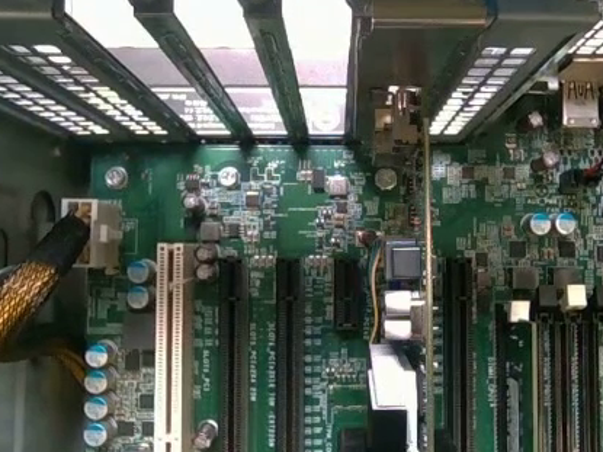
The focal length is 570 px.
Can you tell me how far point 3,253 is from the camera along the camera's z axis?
0.181 meters

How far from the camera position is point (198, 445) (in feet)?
0.682

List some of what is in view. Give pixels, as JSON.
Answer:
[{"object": "gpu", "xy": [397, 314]}]

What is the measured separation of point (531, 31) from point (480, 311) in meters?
0.122

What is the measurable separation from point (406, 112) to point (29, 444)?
160 mm

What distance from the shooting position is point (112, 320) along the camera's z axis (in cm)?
21.5

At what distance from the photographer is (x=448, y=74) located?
137 millimetres

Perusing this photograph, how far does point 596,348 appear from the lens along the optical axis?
8.00 inches

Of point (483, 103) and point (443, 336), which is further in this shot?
point (443, 336)

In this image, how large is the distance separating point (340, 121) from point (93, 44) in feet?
0.299

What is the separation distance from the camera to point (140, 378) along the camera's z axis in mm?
213

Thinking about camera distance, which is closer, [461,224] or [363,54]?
[363,54]

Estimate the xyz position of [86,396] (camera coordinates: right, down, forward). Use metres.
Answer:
(-0.078, 0.062, 0.215)

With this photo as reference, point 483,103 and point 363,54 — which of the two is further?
point 483,103

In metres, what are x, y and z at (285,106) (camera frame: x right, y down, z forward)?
(-0.005, -0.036, 0.172)

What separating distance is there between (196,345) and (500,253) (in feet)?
0.387

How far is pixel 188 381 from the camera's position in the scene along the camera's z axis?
209 mm

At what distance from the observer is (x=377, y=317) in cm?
20.1
